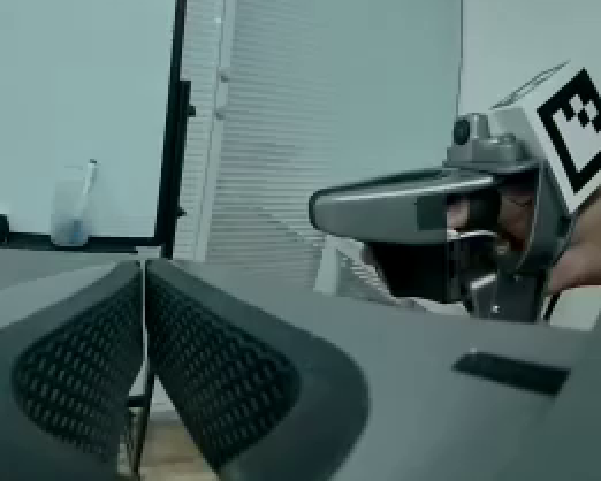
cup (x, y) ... <79, 201>
